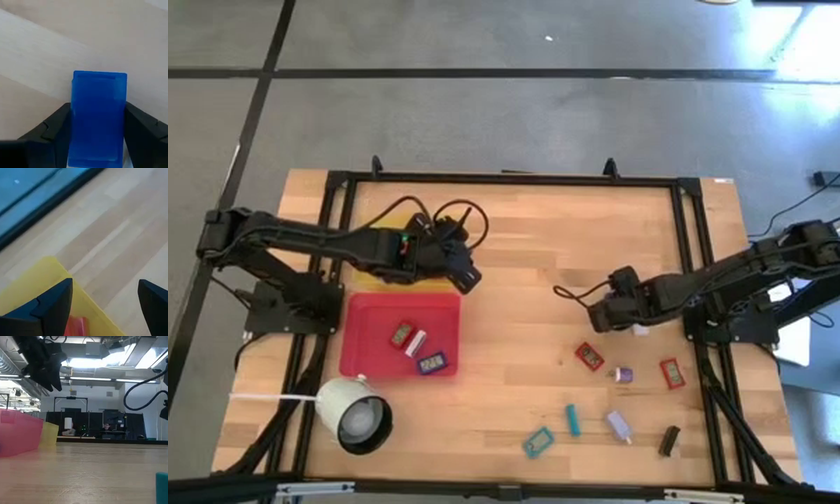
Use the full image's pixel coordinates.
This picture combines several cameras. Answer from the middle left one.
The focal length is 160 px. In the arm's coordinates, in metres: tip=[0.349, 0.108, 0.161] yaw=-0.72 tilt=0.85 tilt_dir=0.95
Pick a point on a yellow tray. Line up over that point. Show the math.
Yellow tray: pixel (37, 288)
Going straight down, the gripper lands at: (108, 319)
Offset right in the picture ≈ -0.129 m
Offset up in the picture ≈ 0.057 m
Picture right, in the arm's axes = (cos(yaw), sin(yaw)) = (cos(-0.72), sin(-0.72)) = (0.752, -0.659)
Picture up, in the arm's axes = (-sin(yaw), cos(yaw)) = (0.659, 0.752)
Move = offset right * picture right + offset up * picture up = -0.129 * (0.752, -0.659) + 0.057 * (0.659, 0.752) = (-0.059, 0.128) m
New position = tip + move = (0.349, 0.108) + (-0.059, 0.128) = (0.290, 0.236) m
Length of the move = sqrt((-0.059)^2 + 0.128^2) = 0.141 m
Lined up already (within 0.02 m)? 0.141 >= 0.02, so no
